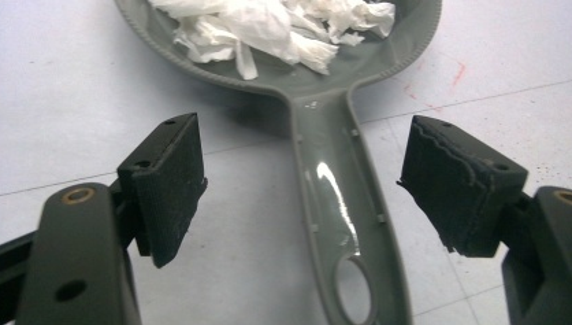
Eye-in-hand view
- Depth to the spot at pixel (522, 132), please.
- About 16.5 cm
- depth check: the spot at pixel (564, 199) vs the spot at pixel (205, 52), which is farther
- The spot at pixel (205, 52)
- Which is farther from the spot the photo was taken from, the spot at pixel (413, 305) or the spot at pixel (95, 261)?
- The spot at pixel (413, 305)
